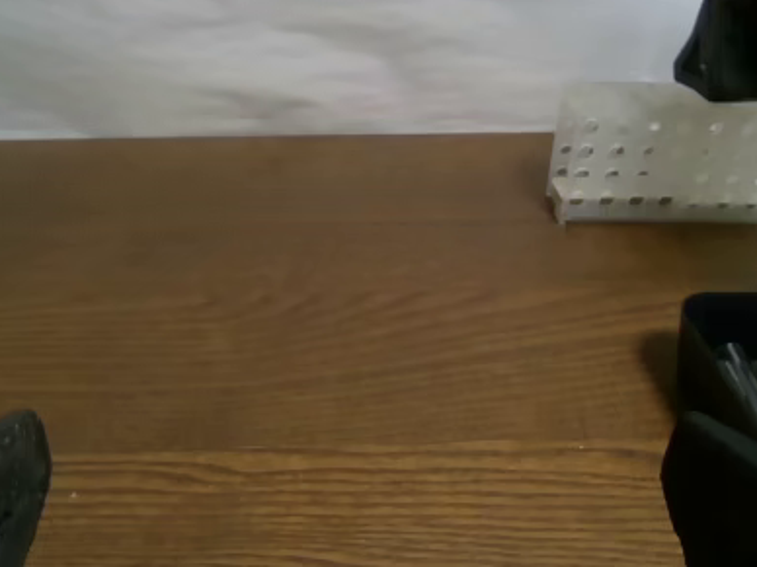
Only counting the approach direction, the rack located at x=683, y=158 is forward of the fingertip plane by 14.2 inches.
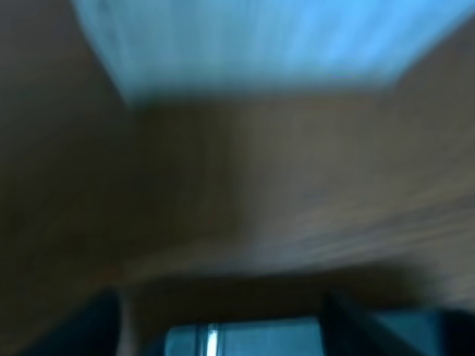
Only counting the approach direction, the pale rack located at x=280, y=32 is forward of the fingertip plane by 5.7 inches.
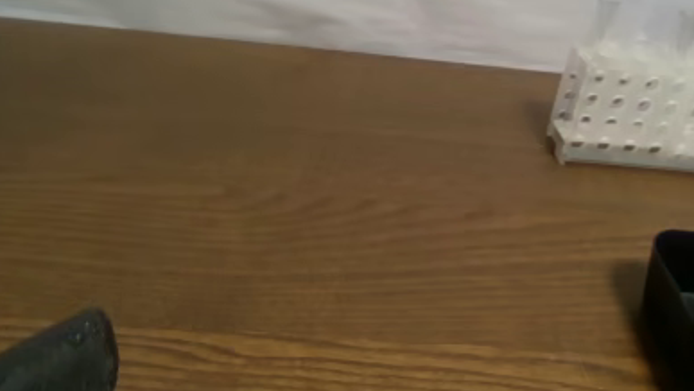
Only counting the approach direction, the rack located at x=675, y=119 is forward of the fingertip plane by 14.2 inches.
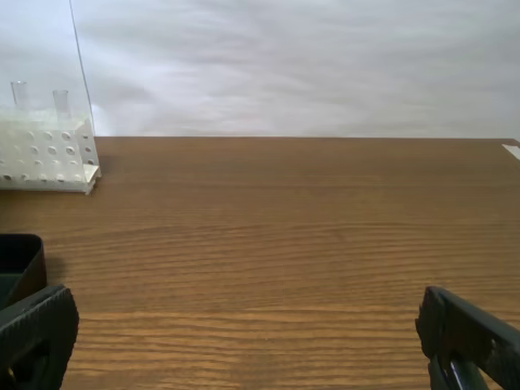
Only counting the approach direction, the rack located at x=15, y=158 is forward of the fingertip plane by 11.8 inches.
